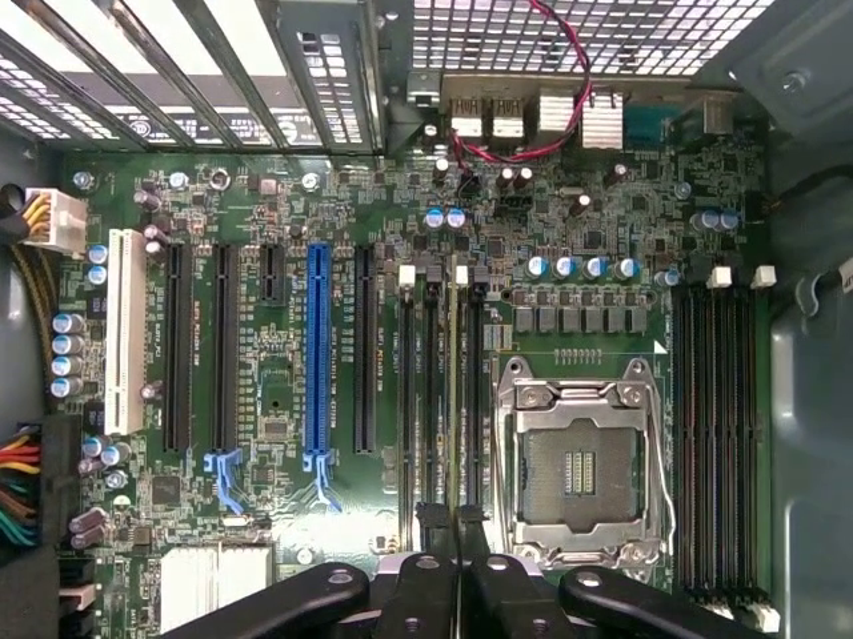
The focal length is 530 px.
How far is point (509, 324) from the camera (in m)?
0.24
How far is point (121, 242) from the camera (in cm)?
22.0
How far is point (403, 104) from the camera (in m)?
0.23
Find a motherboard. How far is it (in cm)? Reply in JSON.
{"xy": [324, 345], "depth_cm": 22.7}
